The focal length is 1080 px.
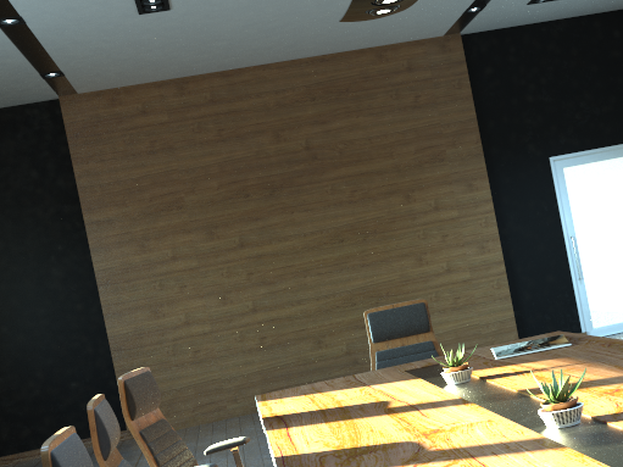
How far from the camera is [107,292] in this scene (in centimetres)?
1175

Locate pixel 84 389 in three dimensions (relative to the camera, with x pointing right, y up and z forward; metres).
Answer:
(-2.41, -1.68, 11.78)

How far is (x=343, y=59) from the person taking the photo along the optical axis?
1208 centimetres

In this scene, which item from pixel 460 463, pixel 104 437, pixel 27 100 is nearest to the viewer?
pixel 460 463

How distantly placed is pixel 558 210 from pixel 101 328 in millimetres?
5275

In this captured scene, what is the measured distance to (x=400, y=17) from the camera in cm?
1086

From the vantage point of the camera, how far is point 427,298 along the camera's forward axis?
39.5ft

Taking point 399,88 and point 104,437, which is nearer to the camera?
point 104,437

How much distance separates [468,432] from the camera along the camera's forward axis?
3.52 m

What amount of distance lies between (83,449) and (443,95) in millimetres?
9534

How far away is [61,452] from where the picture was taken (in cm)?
288

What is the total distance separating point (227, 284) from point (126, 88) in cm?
235

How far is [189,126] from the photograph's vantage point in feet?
39.1

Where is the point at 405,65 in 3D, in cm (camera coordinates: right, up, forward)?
(106, 188, 1214)

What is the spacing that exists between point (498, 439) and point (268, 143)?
8.89 meters

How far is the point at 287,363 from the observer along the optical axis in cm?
1186

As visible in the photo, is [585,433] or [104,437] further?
[104,437]

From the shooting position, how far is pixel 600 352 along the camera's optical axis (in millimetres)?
4824

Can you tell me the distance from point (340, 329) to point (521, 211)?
2.49 m

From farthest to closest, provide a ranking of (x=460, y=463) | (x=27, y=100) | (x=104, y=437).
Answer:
1. (x=27, y=100)
2. (x=104, y=437)
3. (x=460, y=463)

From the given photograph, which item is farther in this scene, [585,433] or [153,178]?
[153,178]

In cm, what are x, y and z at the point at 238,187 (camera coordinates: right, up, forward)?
(-78, 50, 1192)

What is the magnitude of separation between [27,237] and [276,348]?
2.87 m
